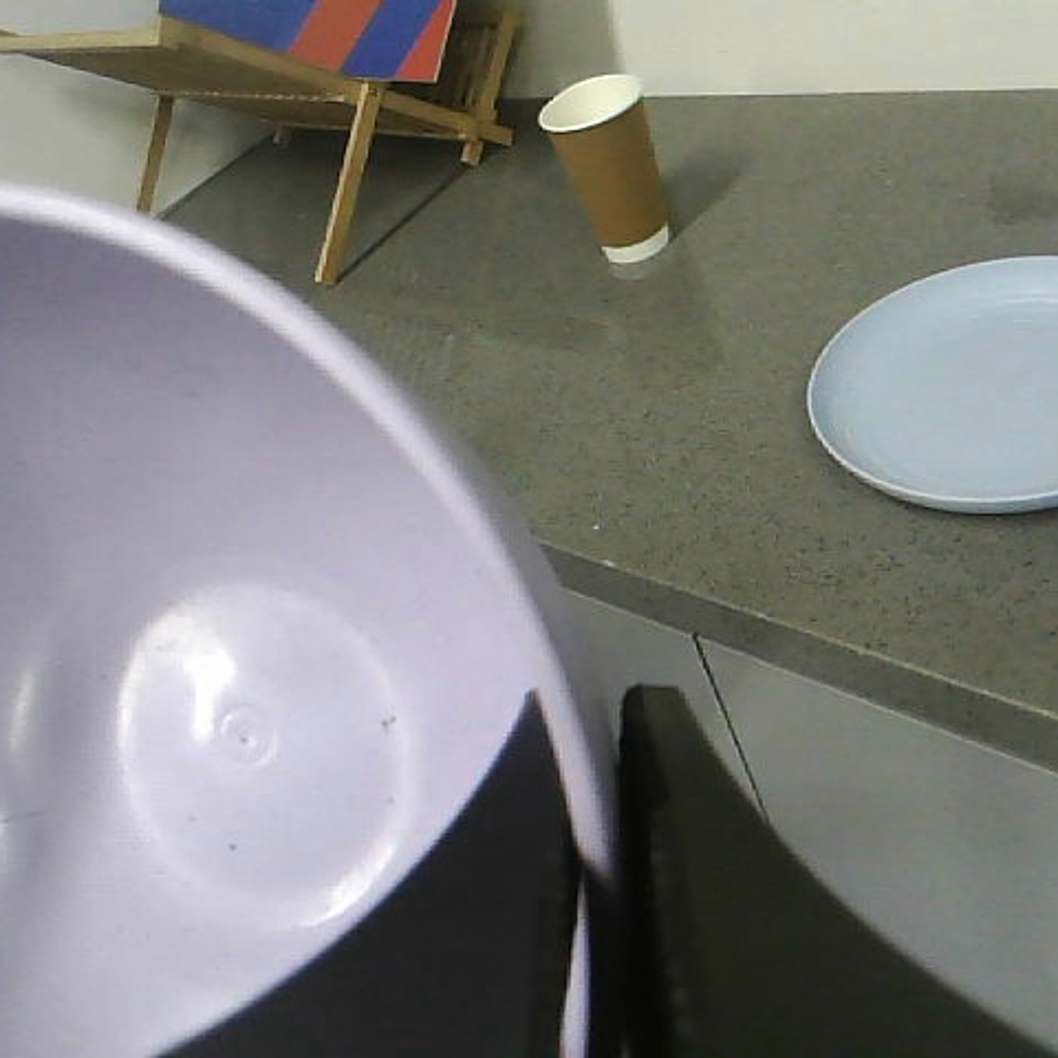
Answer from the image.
Q1. Tell me the actual length of the brown paper cup at x=596, y=120. Roughly is fine.
A1. About 151 millimeters.

Q2. I need the width of the brown paper cup at x=596, y=120. Roughly is fine.
A2. The brown paper cup at x=596, y=120: about 70 millimeters.

Q3. Measure how far the wooden stand at x=184, y=60 and the brown paper cup at x=596, y=120 are from each other. Roughly is fine.
A3. That's roughly 404 millimeters.

